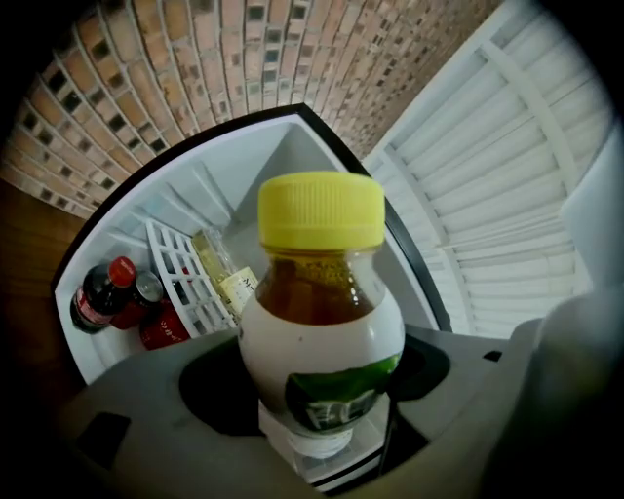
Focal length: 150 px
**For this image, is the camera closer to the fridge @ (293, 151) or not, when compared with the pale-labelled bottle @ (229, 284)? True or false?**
True.

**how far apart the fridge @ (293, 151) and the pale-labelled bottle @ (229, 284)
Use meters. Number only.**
0.198

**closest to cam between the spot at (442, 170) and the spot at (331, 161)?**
spot at (331, 161)

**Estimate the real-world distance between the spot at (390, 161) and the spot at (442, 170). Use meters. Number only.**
0.604

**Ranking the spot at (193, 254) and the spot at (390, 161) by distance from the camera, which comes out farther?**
spot at (390, 161)

